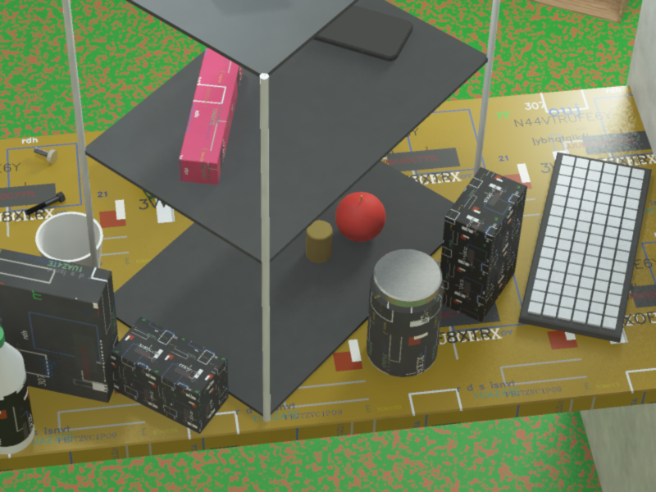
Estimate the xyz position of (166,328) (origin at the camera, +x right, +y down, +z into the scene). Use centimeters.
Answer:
(-20.2, 10.3, 240.0)

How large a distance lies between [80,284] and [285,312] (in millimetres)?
320

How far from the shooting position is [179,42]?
12.396ft

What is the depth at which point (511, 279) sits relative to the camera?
97.31 inches

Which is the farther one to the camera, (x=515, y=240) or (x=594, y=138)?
(x=594, y=138)

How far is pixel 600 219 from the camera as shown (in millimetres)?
2521

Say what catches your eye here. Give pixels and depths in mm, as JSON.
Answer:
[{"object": "jar", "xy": [404, 312], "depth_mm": 2262}, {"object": "cylinder", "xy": [319, 242], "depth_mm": 2443}]

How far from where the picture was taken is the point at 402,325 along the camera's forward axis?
2.28 metres

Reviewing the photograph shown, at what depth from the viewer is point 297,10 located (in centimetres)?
195.0

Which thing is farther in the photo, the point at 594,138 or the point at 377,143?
the point at 594,138

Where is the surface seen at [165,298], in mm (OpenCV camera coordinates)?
(-207, 67, 2431)

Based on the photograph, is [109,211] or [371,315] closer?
[371,315]

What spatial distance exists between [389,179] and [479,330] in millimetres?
278

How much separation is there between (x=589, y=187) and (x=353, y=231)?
0.34 m

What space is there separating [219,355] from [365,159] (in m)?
0.30

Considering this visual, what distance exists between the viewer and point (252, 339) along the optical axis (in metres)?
2.39

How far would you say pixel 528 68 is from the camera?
3.75 meters

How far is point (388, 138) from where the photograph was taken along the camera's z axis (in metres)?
2.23
